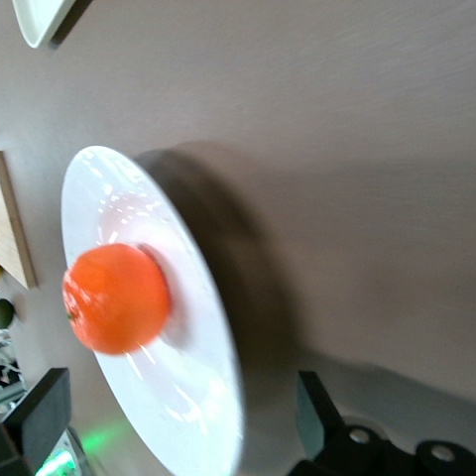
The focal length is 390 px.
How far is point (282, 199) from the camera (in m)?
0.163
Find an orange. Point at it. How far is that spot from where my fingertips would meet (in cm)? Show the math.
Where the fingertips would meet: at (186, 379), depth ~ 16.4 cm
Orange: at (117, 304), depth ~ 22.8 cm
Ahead = object depth - fingertip depth = 22.8 - 16.4 = 6.4 cm
Right of the fingertips ~ -4.5 cm
Down from the fingertips ~ -2.1 cm
Straight-line distance = sqrt(ahead**2 + right**2 + down**2) = sqrt(6.4**2 + (-4.5)**2 + (-2.1)**2) = 8.1 cm
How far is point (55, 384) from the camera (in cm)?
13.5
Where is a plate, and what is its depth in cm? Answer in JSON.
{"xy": [177, 387], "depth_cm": 26.9}
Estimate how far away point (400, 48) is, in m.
0.111
